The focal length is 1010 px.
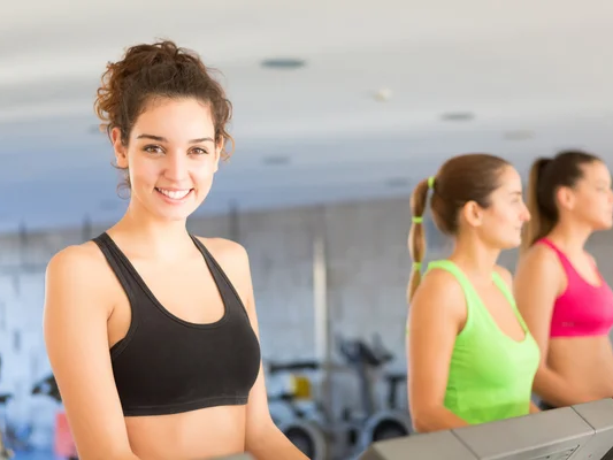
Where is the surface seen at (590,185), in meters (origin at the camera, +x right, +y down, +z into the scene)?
(0.70, -0.11, 2.50)

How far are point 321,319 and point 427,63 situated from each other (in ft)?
19.6

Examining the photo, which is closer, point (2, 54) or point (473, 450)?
point (473, 450)

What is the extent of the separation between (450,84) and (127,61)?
334cm

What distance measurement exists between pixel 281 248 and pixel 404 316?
1.48m

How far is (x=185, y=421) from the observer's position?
4.17 ft

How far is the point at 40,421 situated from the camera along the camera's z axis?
1116cm

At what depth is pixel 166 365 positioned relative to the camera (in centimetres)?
124

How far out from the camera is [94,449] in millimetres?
1193

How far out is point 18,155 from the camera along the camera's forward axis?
610 cm

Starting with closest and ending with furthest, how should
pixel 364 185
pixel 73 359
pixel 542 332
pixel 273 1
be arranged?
pixel 73 359 < pixel 542 332 < pixel 273 1 < pixel 364 185

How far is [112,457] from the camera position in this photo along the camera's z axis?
1.18 metres

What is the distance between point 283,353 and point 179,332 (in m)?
8.87

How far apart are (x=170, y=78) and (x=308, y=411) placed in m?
8.68

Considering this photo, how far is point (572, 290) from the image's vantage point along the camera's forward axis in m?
2.37

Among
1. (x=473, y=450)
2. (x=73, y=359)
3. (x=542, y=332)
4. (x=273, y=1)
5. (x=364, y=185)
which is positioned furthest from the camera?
(x=364, y=185)

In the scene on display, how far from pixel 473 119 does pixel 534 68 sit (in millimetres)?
1184

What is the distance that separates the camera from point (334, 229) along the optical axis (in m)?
9.90

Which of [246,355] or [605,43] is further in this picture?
[605,43]

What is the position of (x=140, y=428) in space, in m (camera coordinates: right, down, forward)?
(-0.21, 0.25, 1.25)

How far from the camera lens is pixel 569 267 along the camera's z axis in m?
2.39

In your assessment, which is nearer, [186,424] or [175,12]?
[186,424]

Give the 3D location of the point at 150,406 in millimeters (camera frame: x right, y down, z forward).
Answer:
(-194, 219, 1254)
